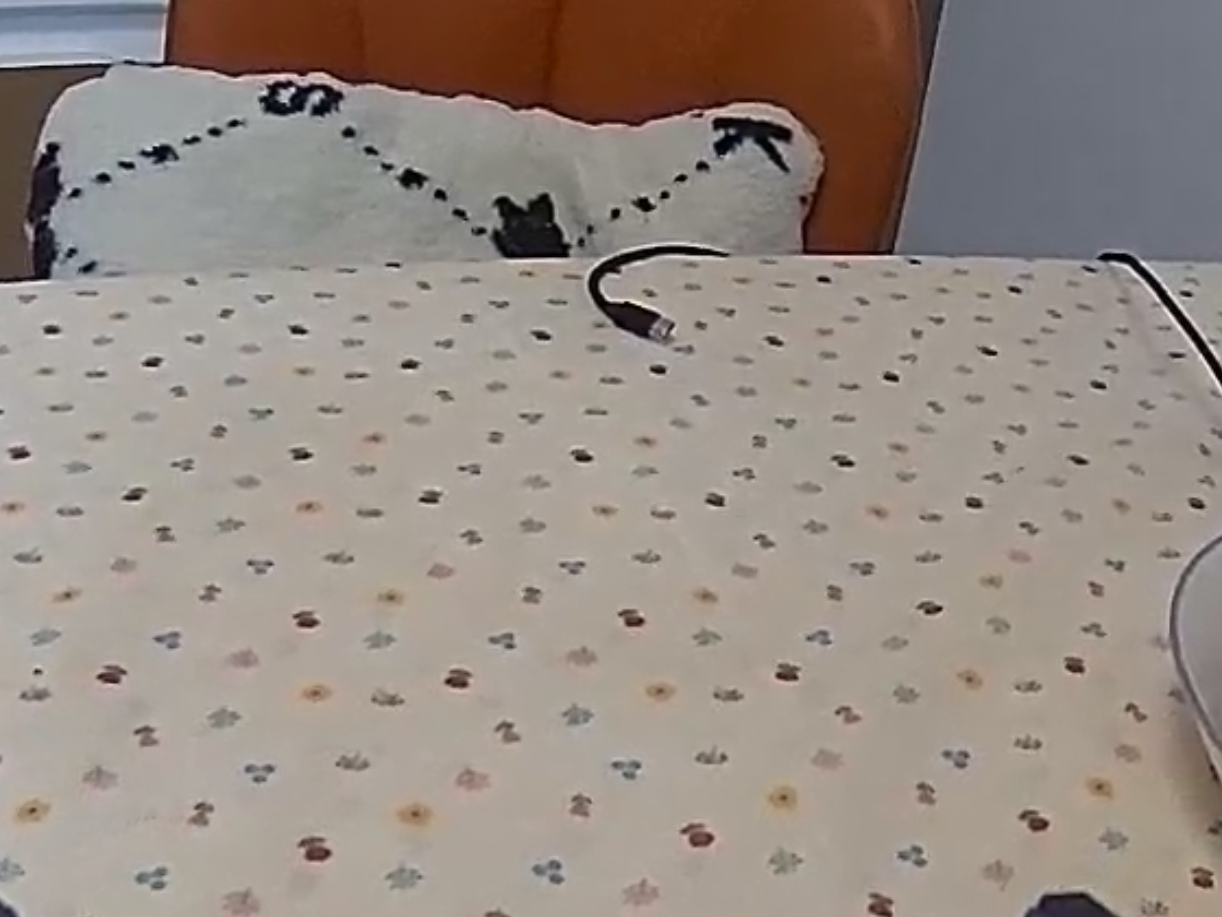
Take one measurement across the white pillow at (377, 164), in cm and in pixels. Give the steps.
Actual span ~ 48.3 cm
Edge pixels: (32, 174), (824, 153)
Span in pixels = sqrt((824 - 32)**2 + (174 - 153)**2) = 792 px
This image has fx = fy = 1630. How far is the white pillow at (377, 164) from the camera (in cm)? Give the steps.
Depth = focal length * actual span / span in pixels = 1630 * 48.3 / 792 = 99.4 cm
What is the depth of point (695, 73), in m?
1.027
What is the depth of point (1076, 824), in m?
0.393
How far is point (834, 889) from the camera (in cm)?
36.9
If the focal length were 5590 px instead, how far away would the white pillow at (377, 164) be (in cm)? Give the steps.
Depth = focal length * actual span / span in pixels = 5590 * 48.3 / 792 = 340.9 cm
